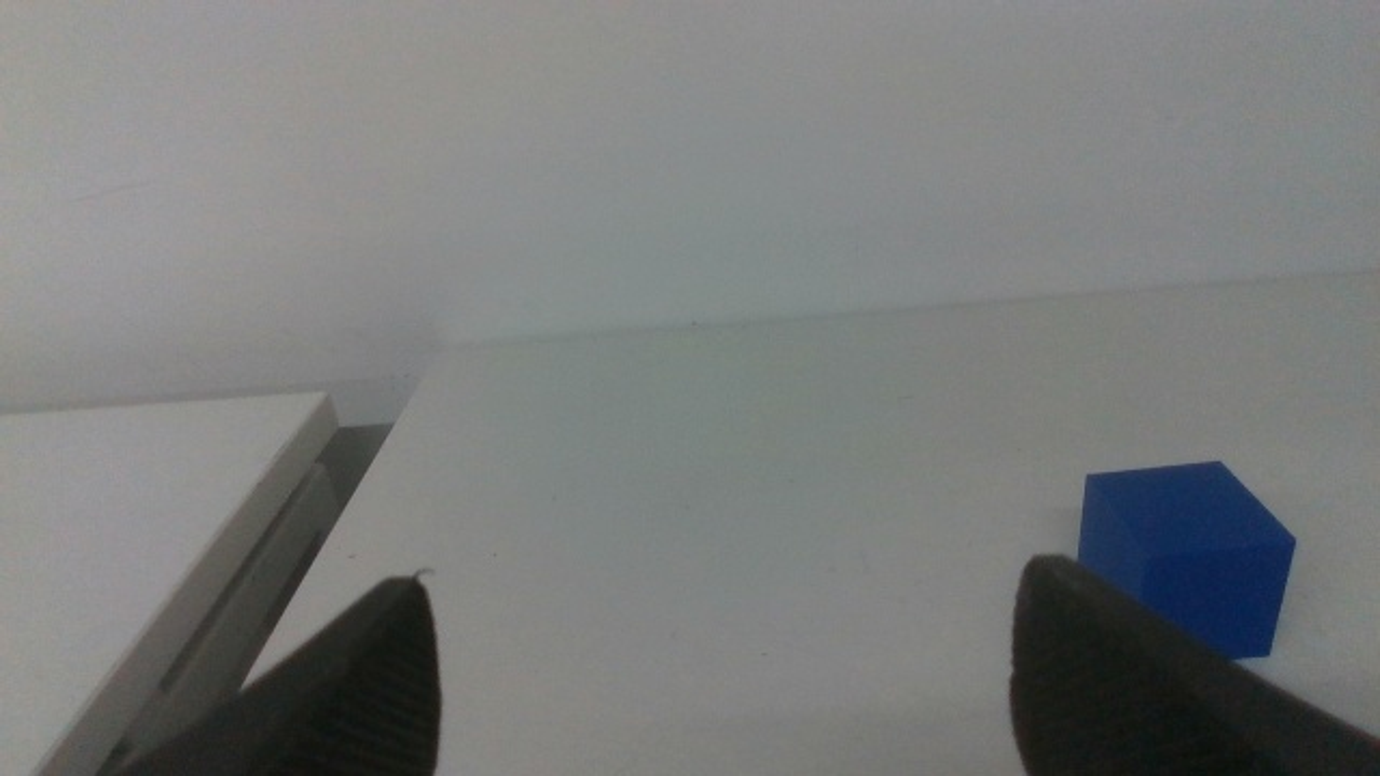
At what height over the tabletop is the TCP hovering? roughly 7.0 inches
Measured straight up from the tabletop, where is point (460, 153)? roughly 4.9 inches
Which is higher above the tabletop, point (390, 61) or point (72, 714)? point (390, 61)
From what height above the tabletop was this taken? roughly 10.3 inches
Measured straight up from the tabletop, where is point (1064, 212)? roughly 2.1 inches
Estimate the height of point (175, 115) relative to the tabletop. roughly 6.4 inches
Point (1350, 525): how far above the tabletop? roughly 0.0 inches
